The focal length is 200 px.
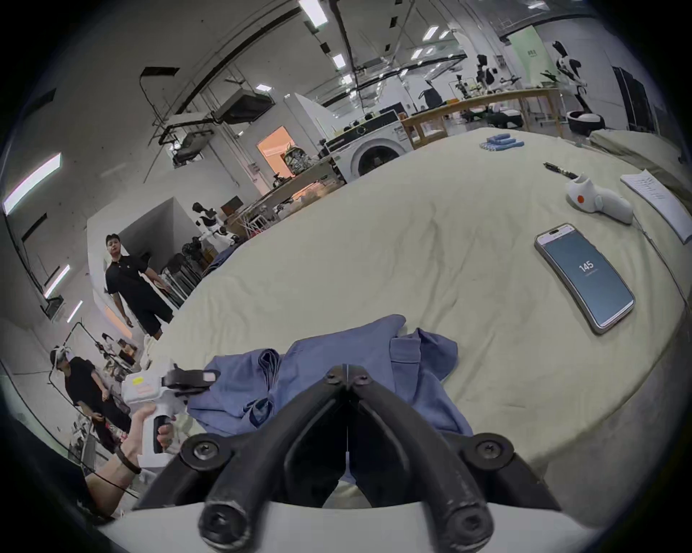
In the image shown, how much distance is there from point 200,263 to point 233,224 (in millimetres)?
1308

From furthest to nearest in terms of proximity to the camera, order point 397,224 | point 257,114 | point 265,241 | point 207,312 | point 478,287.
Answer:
point 257,114, point 265,241, point 207,312, point 397,224, point 478,287

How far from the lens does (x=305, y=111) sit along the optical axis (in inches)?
186.13

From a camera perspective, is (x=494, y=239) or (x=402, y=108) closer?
(x=494, y=239)

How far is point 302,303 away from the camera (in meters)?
0.381

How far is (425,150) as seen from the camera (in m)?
0.811

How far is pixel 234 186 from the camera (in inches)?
218.80

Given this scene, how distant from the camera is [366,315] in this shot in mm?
278

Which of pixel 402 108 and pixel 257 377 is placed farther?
pixel 402 108

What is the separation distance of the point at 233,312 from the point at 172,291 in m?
4.531

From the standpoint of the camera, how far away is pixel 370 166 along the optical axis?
1451 millimetres

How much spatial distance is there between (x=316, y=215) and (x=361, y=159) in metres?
0.908

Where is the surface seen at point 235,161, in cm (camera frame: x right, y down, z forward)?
(-339.0, -355.7, 508.1)

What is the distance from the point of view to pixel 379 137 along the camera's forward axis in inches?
50.13

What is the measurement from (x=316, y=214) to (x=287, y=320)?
60.1cm

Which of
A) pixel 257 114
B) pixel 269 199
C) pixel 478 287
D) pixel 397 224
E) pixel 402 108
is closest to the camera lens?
pixel 478 287

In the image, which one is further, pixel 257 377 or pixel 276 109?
pixel 276 109

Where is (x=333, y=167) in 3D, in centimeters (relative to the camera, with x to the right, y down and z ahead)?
(-10.7, -94.4, 160.9)

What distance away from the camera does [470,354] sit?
16.4 cm

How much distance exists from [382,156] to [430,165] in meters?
0.947

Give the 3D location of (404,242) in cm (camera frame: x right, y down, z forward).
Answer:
(10.5, -6.1, 35.6)

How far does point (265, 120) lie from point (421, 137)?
6.067 meters

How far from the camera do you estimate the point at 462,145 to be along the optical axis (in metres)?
0.634
